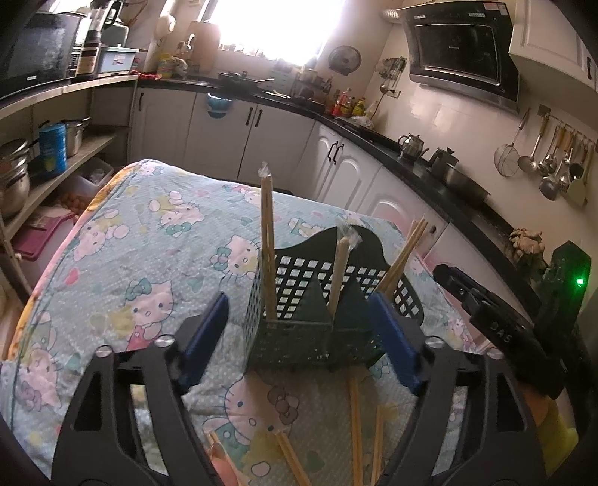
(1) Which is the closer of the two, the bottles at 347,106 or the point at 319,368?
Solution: point at 319,368
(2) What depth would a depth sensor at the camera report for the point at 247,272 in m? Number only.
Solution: 0.342
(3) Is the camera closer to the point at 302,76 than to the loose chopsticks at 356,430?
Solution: no
